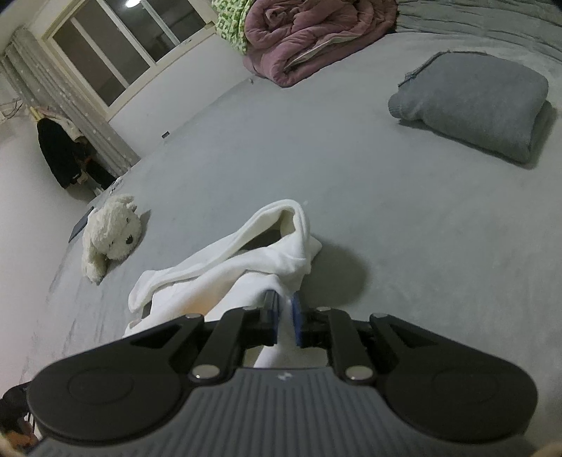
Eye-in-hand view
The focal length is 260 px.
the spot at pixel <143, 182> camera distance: 87.9 cm
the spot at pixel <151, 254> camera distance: 44.8 cm
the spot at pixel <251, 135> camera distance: 55.4 cm
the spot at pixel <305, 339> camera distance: 9.0 cm
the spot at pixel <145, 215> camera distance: 61.3 cm
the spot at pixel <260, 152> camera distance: 46.9 cm
